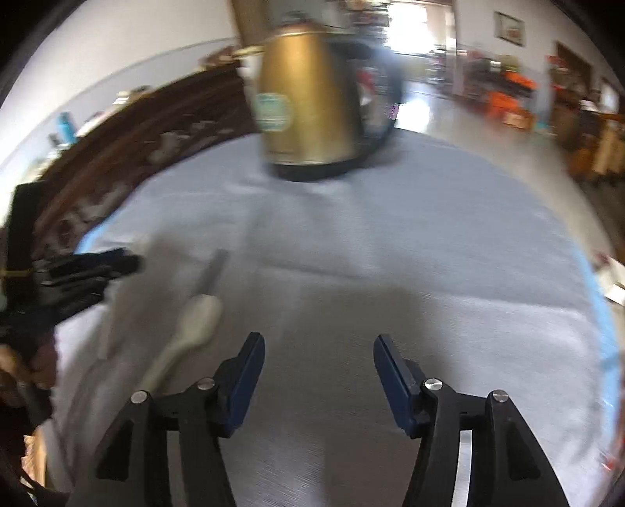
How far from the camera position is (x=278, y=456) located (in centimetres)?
12.4

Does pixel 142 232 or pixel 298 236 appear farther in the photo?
pixel 142 232

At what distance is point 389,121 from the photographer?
0.724 ft

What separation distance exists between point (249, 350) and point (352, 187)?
242mm

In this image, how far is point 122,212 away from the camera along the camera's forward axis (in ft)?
1.198

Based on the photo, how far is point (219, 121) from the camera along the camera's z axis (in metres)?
0.586

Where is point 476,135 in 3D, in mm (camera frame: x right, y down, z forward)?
(1670, -1466, 1783)

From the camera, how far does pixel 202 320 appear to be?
0.193 m

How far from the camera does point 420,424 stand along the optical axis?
6.3 cm

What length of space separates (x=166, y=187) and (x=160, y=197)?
0.035 meters

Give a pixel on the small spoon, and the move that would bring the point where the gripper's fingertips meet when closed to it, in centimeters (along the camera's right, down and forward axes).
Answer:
(199, 316), offset (-10.7, 0.1, 6.8)

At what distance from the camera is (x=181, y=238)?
10.61 inches

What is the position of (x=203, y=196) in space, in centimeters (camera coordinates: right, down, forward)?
(-17.3, -12.0, 32.3)

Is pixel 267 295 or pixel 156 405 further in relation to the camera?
pixel 267 295

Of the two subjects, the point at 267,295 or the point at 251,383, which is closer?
the point at 251,383

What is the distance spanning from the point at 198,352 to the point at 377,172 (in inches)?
11.64

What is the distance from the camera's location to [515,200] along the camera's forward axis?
9.46 inches

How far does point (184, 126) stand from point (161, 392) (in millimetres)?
641
